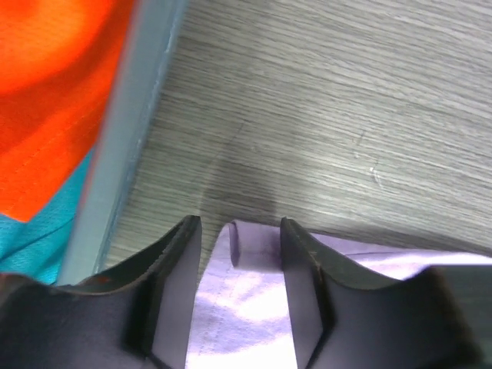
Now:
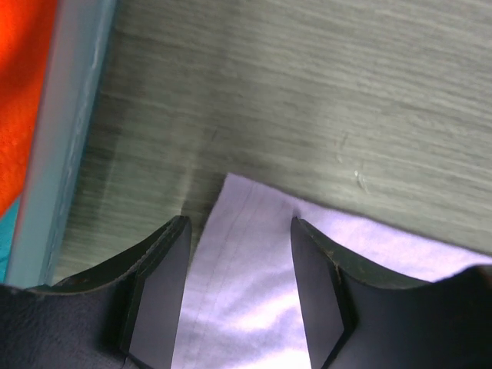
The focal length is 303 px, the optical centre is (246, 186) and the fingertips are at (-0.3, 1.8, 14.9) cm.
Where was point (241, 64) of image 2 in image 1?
[268, 62]
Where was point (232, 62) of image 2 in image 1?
[260, 61]
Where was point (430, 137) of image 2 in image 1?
[442, 137]
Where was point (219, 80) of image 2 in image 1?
[247, 77]
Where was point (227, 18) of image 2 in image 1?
[257, 20]
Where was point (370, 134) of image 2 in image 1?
[385, 133]
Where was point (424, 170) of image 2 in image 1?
[436, 168]
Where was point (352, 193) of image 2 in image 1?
[367, 187]
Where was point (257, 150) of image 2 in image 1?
[279, 143]
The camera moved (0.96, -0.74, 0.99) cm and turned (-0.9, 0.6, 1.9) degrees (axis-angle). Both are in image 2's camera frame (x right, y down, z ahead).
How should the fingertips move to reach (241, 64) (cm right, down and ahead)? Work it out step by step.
Same point in image 1: (268, 62)
Lens distortion: small
Without the rotation = (268, 62) rotated by (0.9, -0.6, -1.9) degrees = (261, 56)
Shift in x = 261 - 241 = 20 px
Pixels from centre = 261 - 246 = 15 px
Depth = (focal length × move right - pixels from centre × move ahead) / shift = (303 × 0.96 - 15 × 0.99) / 20 = (290.88 - 14.85) / 20 = 276.03 / 20 = 13.8 cm
Right of the camera = (x - centre x) × depth / focal length = (241 - 246) × 13.8 / 303 = -0.2 cm
Down from the camera = (y - centre y) × depth / focal length = (64 - 186) × 13.8 / 303 = -5.6 cm
From the fingertips = (right, down, depth) - fingertips = (-0.2, -5.6, 13.8) - (-0.3, 1.8, 14.9) = (0.1, -7.4, -1.1) cm
Between the fingers? no
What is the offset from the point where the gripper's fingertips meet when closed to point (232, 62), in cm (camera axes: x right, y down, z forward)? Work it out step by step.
Same point in image 1: (260, 61)
Lens distortion: small
Without the rotation = (260, 61) rotated by (0.9, -0.6, -1.9) degrees = (253, 55)
Shift in x = 253 - 232 = 21 px
Pixels from centre = 253 - 246 = 7 px
Depth = (focal length × move right - pixels from centre × move ahead) / shift = (303 × 0.96 - 7 × 0.99) / 21 = (290.88 - 6.93) / 21 = 283.95 / 21 = 13.5 cm
Right of the camera = (x - centre x) × depth / focal length = (232 - 246) × 13.5 / 303 = -0.6 cm
Down from the camera = (y - centre y) × depth / focal length = (62 - 186) × 13.5 / 303 = -5.5 cm
From the fingertips = (right, down, depth) - fingertips = (-0.6, -5.5, 13.5) - (-0.3, 1.8, 14.9) = (-0.3, -7.3, -1.4) cm
Between the fingers? no
